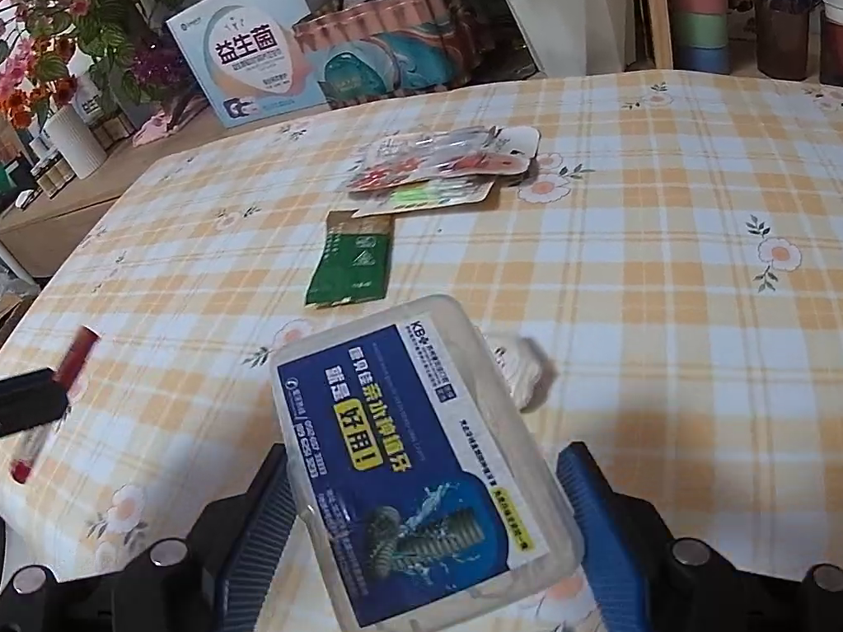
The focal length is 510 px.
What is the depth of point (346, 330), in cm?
12.6
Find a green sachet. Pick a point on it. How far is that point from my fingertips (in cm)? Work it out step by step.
Where the fingertips would meet: at (435, 468), depth ≈ 12.9 cm
Green sachet: at (353, 266), depth ≈ 34.8 cm
Ahead = object depth − fingertip depth = 34.8 − 12.9 = 21.9 cm
Right of the fingertips ≈ -5.4 cm
Down from the fingertips ≈ -7.9 cm
Distance = √(ahead² + right² + down²) = √(21.9² + (-5.4)² + (-7.9)²) = 23.9 cm
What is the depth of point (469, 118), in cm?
47.8
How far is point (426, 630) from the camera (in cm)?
8.8
